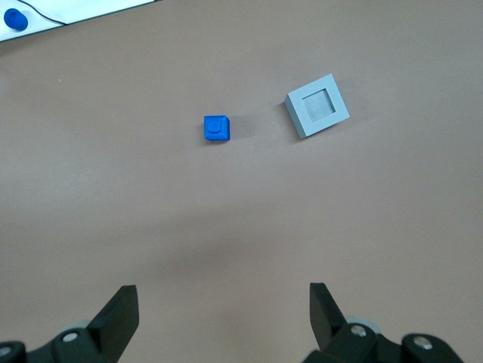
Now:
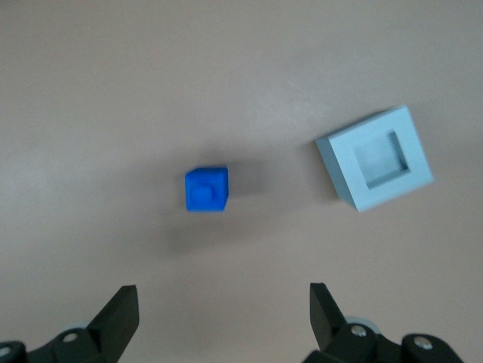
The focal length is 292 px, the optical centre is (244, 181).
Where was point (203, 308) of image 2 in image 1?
[212, 215]
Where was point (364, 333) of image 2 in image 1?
on the gripper
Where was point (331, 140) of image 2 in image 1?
[289, 93]
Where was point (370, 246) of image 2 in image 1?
[322, 171]
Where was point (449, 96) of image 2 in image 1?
[367, 75]
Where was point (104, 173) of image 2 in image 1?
[151, 123]
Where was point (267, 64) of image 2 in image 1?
[255, 55]
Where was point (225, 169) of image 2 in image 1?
[228, 118]
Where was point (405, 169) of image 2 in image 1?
[334, 111]
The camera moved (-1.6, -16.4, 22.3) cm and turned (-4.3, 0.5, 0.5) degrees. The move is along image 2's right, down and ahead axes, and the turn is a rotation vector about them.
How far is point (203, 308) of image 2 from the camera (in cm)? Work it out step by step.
Same point in image 1: (212, 215)
Lens distortion: small
With the camera's turn undone = (212, 215) rotated by (4.3, -0.5, -0.5) degrees = (210, 193)
Parallax in y = 193 - 308 = -115 px
Pixels from centre = 193 - 181 = 12 px
Depth = (focal length * move down - pixels from centre * move ahead) / parallax = (292 * (-16.4) - 12 * 22.3) / (-115) = (-4788.8 - 267.6) / (-115) = -5056.4 / (-115) = 44.0 cm
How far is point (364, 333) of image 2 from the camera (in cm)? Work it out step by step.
Same point in image 1: it moves with the camera, so can't triangulate
Depth by eye ≈ 9.2 cm
